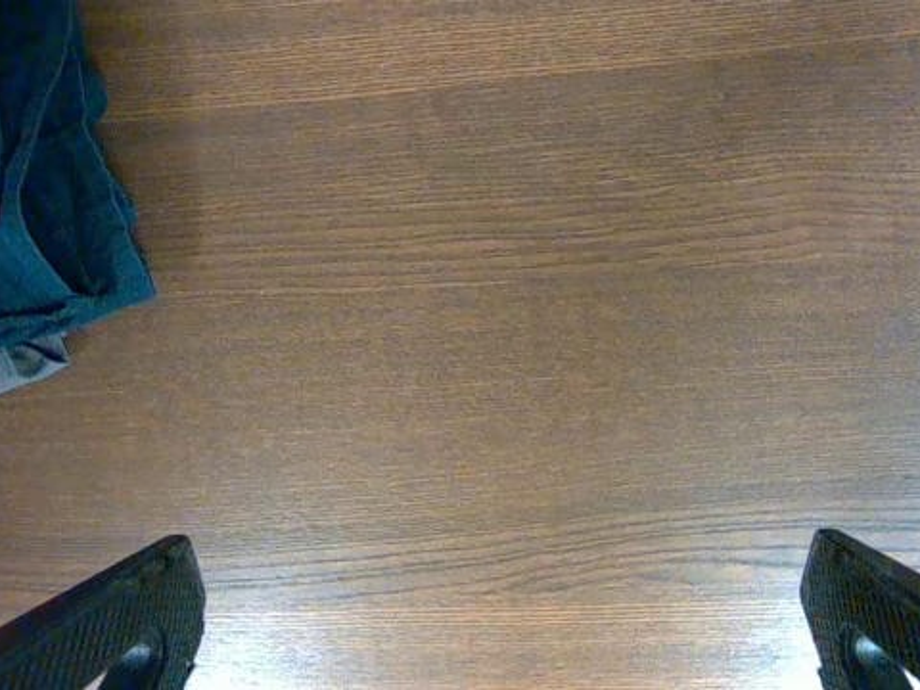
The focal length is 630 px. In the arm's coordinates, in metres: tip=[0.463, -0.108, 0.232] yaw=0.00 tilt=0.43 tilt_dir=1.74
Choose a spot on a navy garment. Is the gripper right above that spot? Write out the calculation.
Navy garment: at (22, 267)
Going straight down, the gripper lands at: (539, 395)
Gap right in the image ≈ -0.241 m
Gap up in the image ≈ 0.061 m
Image right, in the arm's axes = (cos(yaw), sin(yaw)) = (cos(0.00), sin(0.00)) = (1.000, 0.000)
Image up, in the arm's axes = (-sin(yaw), cos(yaw)) = (0.000, 1.000)
Move = gap right × image right + gap up × image up = -0.241 × (1.000, 0.000) + 0.061 × (0.000, 1.000) = (-0.241, 0.061) m
Target = tip + move = (0.463, -0.108) + (-0.241, 0.061) = (0.222, -0.047) m
Distance to move = √((-0.241)² + 0.061²) = 0.249 m
Lined up (within 0.02 m)? 0.249 ≥ 0.02, so no
